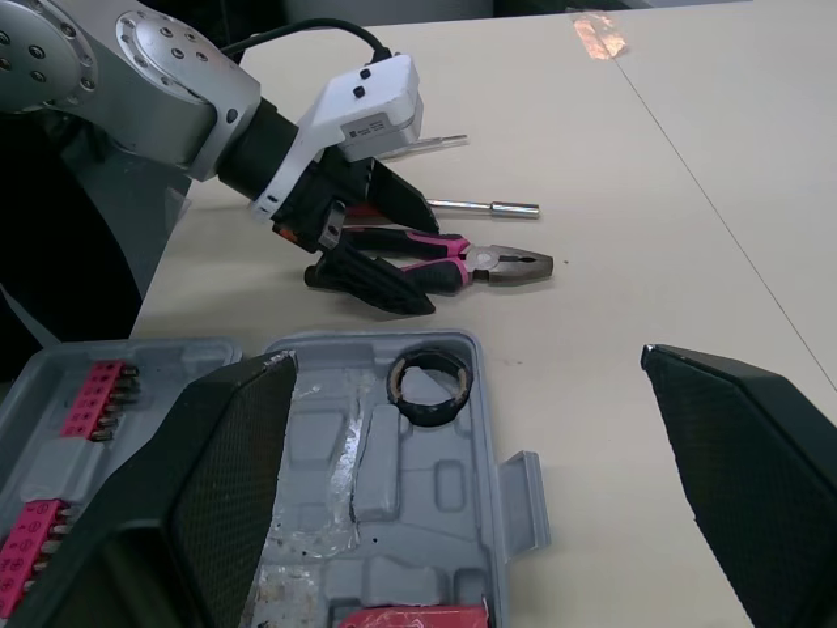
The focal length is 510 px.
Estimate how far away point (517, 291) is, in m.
0.330
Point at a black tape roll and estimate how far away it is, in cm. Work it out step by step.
Position in the image: (425, 359)
Edge pixels: (395, 361), (460, 408)
Size in pixels = √((460 − 395)² + (408 − 361)²) = 80 px
Real size ≈ 4.4 cm
Distance = focal length × real size ÷ size in pixels = 510 × 4.4 ÷ 80 = 28.1 cm
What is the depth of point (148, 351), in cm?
28.2
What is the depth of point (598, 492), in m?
0.242
